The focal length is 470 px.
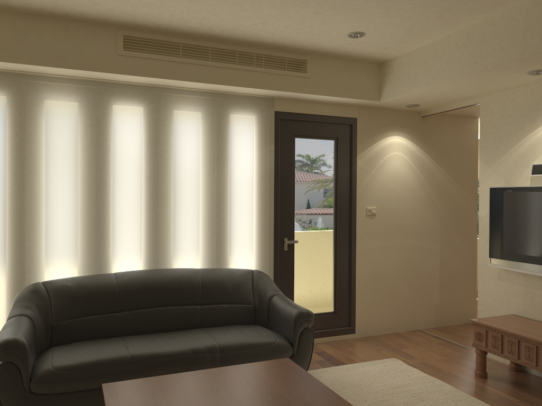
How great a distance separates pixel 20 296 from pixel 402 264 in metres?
3.95

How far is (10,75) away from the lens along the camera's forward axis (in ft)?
12.8

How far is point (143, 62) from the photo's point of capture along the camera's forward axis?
4035 millimetres

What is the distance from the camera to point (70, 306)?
146 inches

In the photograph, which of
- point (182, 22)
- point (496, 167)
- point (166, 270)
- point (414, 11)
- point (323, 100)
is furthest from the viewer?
point (323, 100)

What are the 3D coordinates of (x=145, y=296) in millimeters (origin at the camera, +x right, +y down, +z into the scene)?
(-1048, 782, 3929)

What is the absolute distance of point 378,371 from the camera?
167 inches

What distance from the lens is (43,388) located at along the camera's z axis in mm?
3065

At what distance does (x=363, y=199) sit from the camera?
5288 millimetres

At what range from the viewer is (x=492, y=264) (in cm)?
448

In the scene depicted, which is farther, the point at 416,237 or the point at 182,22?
the point at 416,237

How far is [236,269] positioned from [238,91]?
5.64 ft

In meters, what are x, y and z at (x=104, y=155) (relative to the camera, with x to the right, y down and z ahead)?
(-1.48, -0.43, 4.18)

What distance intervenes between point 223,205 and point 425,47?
2420 millimetres

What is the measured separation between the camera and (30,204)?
3.96 m

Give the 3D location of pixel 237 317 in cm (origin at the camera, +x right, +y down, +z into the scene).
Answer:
(-30, 103, 422)

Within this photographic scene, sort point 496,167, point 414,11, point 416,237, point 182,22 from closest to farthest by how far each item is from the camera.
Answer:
point 414,11
point 182,22
point 496,167
point 416,237

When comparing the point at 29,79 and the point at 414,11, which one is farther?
the point at 29,79

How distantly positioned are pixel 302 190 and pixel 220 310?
1.61 metres

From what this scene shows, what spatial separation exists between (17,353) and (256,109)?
2.98 m

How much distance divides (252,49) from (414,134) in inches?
90.1

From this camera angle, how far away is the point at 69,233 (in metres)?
4.08

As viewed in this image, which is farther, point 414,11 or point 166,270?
point 166,270
